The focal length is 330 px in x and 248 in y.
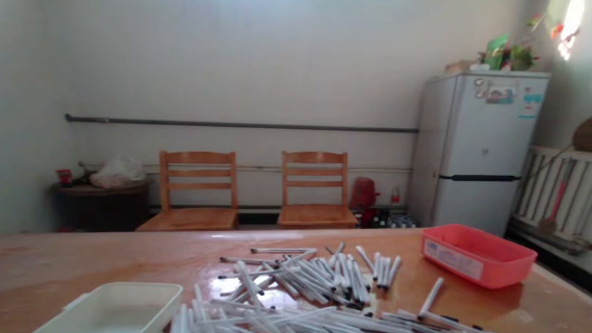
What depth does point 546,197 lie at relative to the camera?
6.449 ft

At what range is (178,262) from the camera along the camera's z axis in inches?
27.15

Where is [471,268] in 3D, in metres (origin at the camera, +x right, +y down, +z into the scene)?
(0.324, 0.249, 0.551)

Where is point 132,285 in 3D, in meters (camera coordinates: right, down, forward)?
(-0.252, 0.248, 0.524)

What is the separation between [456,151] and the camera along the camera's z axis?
196.2 centimetres

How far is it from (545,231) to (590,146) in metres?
0.756

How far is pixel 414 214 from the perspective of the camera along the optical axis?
7.842 ft

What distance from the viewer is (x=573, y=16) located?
6.217ft

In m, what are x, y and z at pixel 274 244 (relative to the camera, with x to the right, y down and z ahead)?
(-0.050, 0.250, 0.779)

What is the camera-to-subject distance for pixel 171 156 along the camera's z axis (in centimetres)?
214.2

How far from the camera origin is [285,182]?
2.272m

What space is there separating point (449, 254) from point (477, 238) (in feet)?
0.476

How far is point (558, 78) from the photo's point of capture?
200.0 centimetres

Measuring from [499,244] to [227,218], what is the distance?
1.543 meters

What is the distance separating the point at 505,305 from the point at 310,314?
332 millimetres

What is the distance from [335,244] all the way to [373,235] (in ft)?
0.505

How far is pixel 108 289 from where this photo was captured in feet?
1.696
